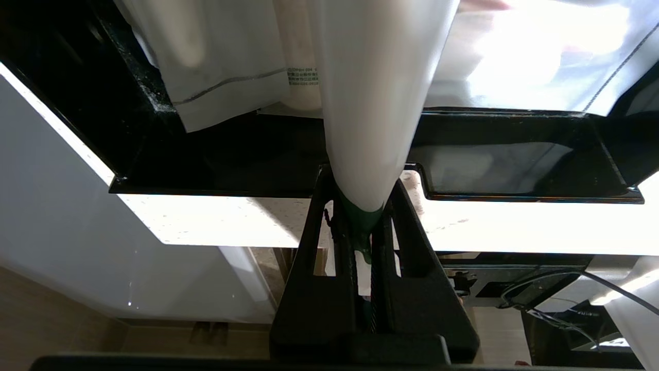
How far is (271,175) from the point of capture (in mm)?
139

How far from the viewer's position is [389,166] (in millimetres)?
89

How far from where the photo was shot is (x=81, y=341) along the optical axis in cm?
103.6

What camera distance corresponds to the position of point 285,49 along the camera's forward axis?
11.7 cm

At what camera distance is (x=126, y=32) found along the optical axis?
120 mm

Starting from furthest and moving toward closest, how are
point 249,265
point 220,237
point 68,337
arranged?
point 68,337 > point 249,265 > point 220,237

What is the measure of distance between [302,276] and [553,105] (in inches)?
4.78

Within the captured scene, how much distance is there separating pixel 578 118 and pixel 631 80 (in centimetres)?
2.4

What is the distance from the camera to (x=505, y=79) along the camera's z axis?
124 mm

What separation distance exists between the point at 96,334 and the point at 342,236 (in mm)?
1324

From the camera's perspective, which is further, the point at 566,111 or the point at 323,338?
the point at 566,111

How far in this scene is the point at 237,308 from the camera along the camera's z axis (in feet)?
3.35

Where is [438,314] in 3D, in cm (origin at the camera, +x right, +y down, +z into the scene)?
(2.5, 2.8, 7.7)

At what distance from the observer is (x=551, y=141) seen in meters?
0.14

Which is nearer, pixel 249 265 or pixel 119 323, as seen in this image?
pixel 249 265

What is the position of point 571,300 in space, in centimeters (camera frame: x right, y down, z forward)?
(32.3, 14.7, 44.5)

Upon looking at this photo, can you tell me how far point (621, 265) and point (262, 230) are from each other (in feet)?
1.27
